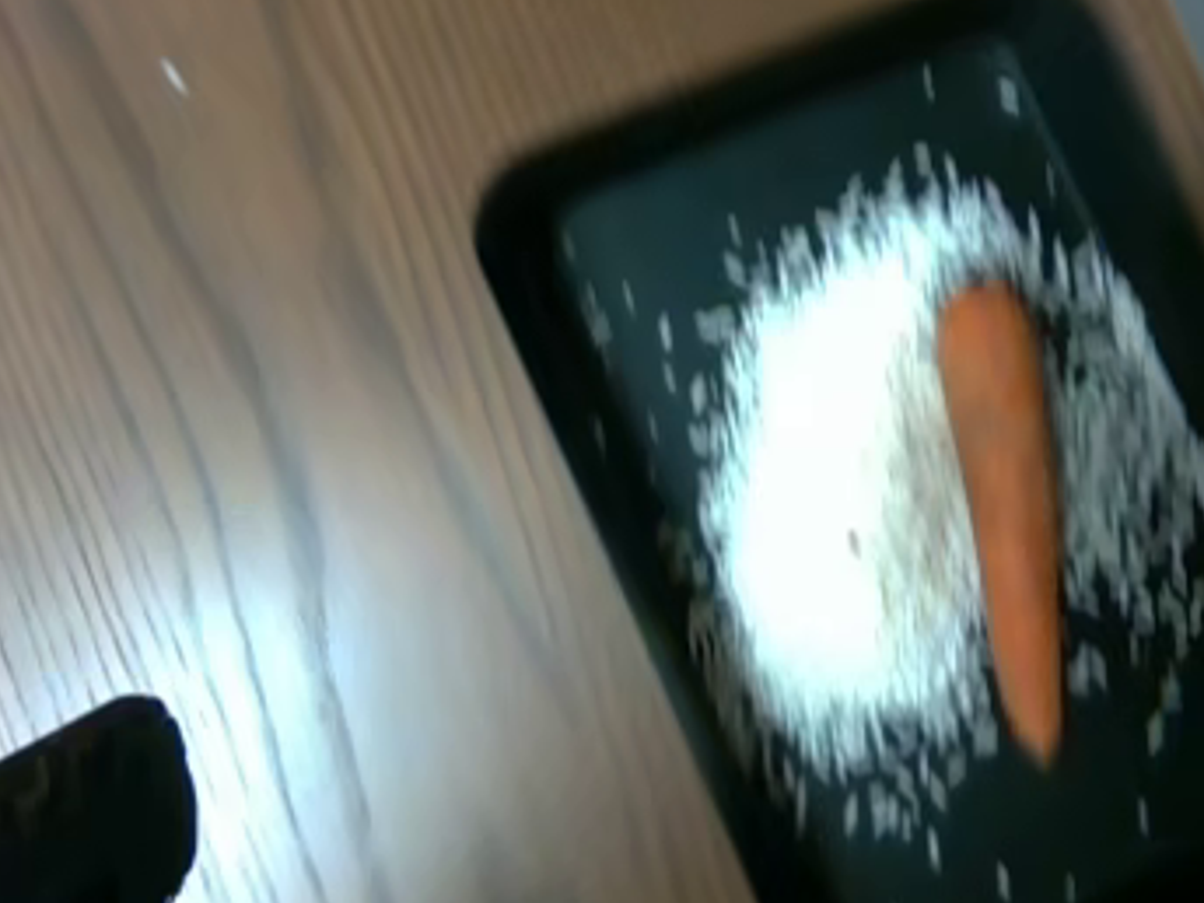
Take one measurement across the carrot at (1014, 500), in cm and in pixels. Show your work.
Real size ≈ 13.4 cm
Opposite edges: (976, 290), (1059, 741)
Size in the image = √((1059 − 976)² + (741 − 290)²) = 459 px
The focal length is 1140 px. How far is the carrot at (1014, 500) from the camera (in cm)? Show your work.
Distance from the camera = focal length × real size / size in the image = 1140 × 13.4 / 459 = 33.3 cm
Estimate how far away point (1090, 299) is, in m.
0.35
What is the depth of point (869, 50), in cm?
35.2
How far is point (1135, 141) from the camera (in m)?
0.34
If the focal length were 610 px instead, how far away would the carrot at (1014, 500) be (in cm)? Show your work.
Distance from the camera = focal length × real size / size in the image = 610 × 13.4 / 459 = 17.8 cm
